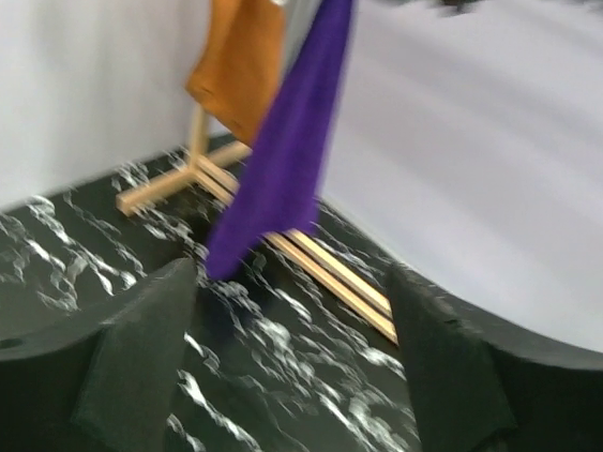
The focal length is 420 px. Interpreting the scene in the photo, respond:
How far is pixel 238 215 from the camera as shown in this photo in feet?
1.633

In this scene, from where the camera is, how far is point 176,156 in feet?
2.316

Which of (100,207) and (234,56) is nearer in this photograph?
(234,56)

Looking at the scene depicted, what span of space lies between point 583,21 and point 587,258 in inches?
12.20

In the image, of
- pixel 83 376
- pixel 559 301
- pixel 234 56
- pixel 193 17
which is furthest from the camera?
pixel 559 301

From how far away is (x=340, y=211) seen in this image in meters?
0.744

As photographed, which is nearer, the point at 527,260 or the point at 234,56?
the point at 234,56

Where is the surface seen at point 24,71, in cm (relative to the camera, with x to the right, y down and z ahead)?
(-29.7, -16.6, 43.6)

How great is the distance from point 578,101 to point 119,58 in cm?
57.5

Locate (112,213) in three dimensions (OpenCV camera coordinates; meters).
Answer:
(-0.267, -0.017, 0.584)

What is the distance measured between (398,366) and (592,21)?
477 millimetres

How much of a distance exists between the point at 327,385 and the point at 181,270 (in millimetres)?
424

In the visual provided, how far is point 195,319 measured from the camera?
20.24 inches

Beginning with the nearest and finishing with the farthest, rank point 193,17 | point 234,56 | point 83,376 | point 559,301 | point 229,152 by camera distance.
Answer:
point 83,376 → point 234,56 → point 193,17 → point 559,301 → point 229,152

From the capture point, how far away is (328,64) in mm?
411

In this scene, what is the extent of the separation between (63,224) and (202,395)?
295 millimetres

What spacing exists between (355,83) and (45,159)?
0.474m

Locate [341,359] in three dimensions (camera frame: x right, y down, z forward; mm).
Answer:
(51, 172, 541)

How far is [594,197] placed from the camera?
548mm

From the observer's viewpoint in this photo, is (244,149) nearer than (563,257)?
No

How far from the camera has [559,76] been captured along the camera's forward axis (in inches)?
20.33

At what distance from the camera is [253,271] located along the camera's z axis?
0.593 m

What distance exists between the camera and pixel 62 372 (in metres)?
0.065
